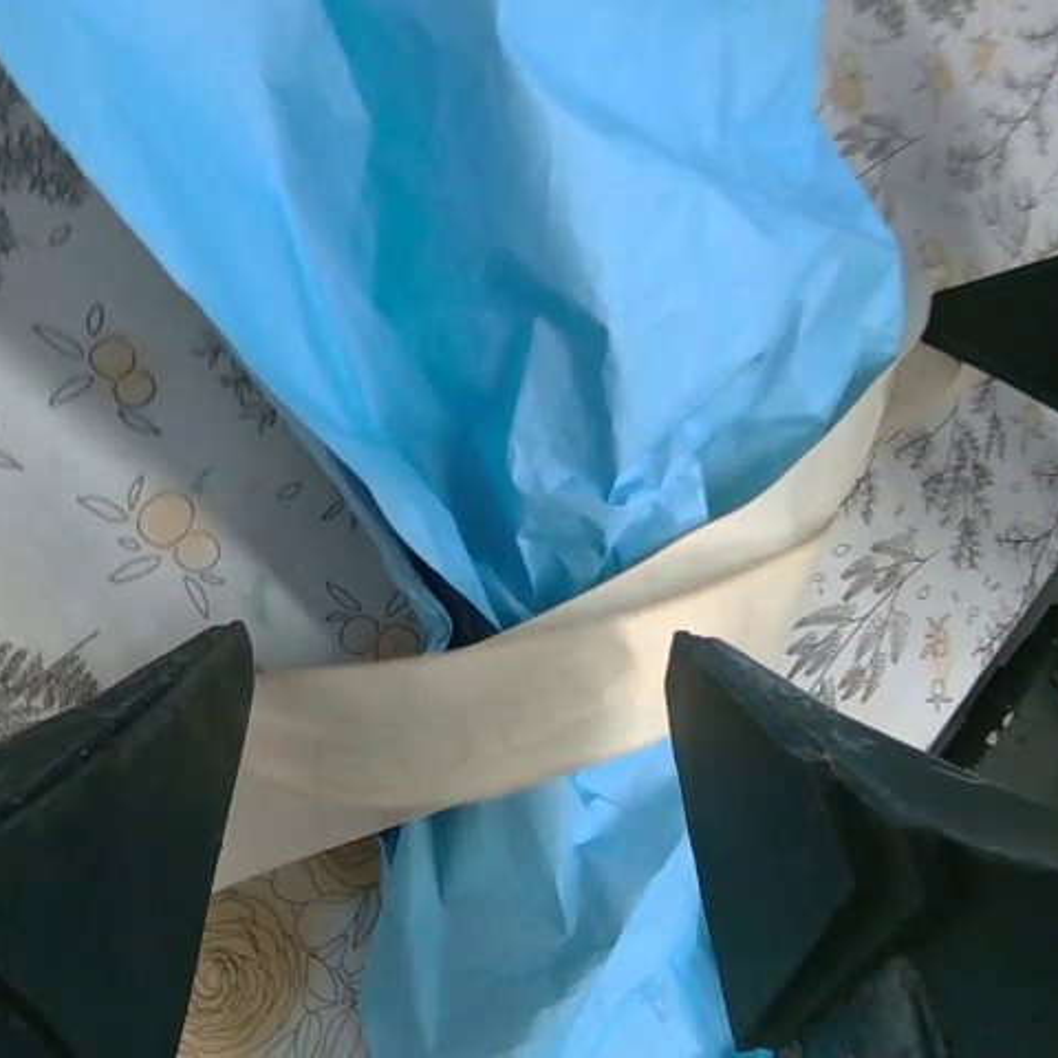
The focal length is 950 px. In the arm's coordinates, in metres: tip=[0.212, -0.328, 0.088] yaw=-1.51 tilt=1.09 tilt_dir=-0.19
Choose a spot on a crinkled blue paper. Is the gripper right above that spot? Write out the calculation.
Crinkled blue paper: pixel (510, 219)
Spot straight below the gripper: (419, 661)
Offset right in the picture ≈ 0.001 m
Offset up in the picture ≈ 0.067 m
Picture right, in the arm's axes = (cos(yaw), sin(yaw)) = (cos(-1.51), sin(-1.51)) = (0.061, -0.998)
Picture up, in the arm's axes = (-sin(yaw), cos(yaw)) = (0.998, 0.061)
Move = offset right × picture right + offset up × picture up = 0.001 × (0.061, -0.998) + 0.067 × (0.998, 0.061) = (0.067, 0.003) m
Target = tip + move = (0.212, -0.328) + (0.067, 0.003) = (0.279, -0.325) m
Length of the move = √(0.067² + 0.003²) = 0.067 m
Lined up (within 0.02 m)? 0.067 ≥ 0.02, so no
